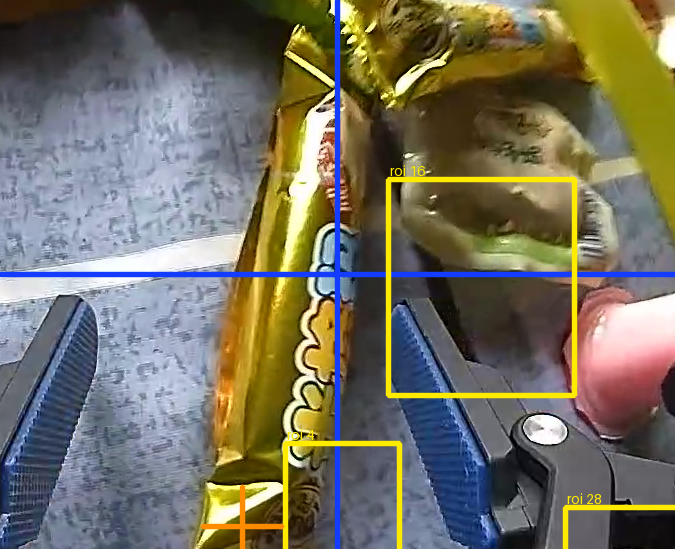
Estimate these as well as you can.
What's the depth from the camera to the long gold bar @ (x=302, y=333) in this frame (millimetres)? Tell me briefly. Roughly 123 millimeters.
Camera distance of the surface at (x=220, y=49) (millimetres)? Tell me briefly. I'd say 163 millimeters.
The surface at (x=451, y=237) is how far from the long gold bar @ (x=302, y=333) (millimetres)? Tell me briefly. Around 51 millimeters, point to point.
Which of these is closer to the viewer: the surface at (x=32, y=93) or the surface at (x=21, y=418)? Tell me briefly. It looks like the surface at (x=21, y=418) is nearer.
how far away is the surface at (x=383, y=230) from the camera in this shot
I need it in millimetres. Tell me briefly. Roughly 162 millimeters.
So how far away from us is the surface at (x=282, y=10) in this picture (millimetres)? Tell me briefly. Around 156 millimeters.
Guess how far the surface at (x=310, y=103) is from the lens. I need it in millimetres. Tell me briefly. Approximately 142 millimeters.
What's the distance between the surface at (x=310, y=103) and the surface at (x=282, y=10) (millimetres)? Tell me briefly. Somewhere around 34 millimeters.
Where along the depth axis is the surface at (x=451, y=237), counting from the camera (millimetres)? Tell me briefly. The surface at (x=451, y=237) sits about 153 millimeters away.
